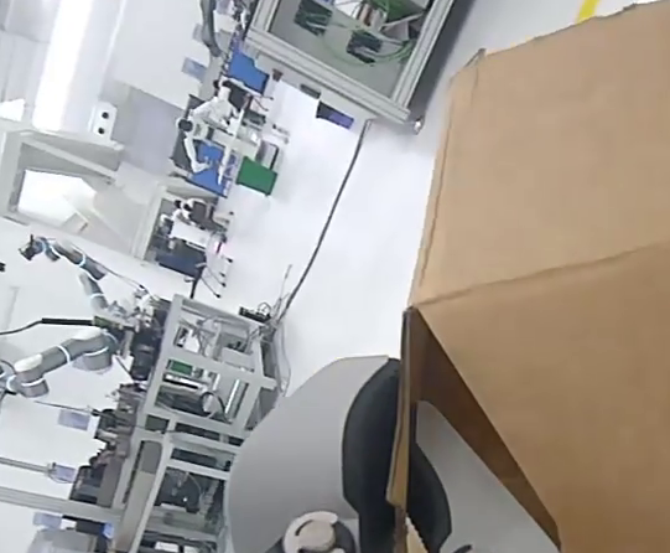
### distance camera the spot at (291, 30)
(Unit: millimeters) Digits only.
2963

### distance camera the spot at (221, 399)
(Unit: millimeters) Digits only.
3996

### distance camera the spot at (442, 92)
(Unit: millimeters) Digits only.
2898

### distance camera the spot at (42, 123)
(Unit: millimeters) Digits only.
6964

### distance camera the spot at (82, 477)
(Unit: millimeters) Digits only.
4270

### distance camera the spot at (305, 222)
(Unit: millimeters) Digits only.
4745

